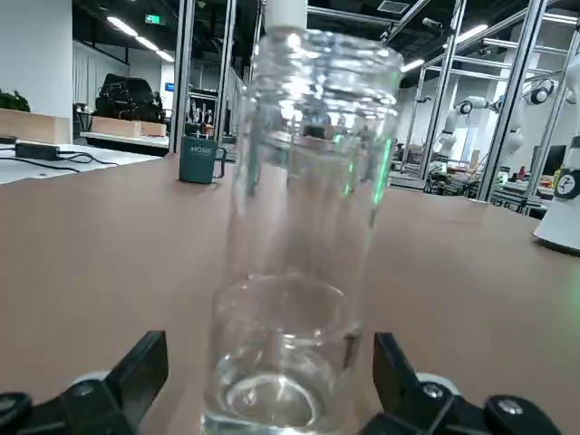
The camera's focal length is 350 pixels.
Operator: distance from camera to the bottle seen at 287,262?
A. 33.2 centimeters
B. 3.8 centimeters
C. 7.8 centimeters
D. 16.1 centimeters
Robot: D
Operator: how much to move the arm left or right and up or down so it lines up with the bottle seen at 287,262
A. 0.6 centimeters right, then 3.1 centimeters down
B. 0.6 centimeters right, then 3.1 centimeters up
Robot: B
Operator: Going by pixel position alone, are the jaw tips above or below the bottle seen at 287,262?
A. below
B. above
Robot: A
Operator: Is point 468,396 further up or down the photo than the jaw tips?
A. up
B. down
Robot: B
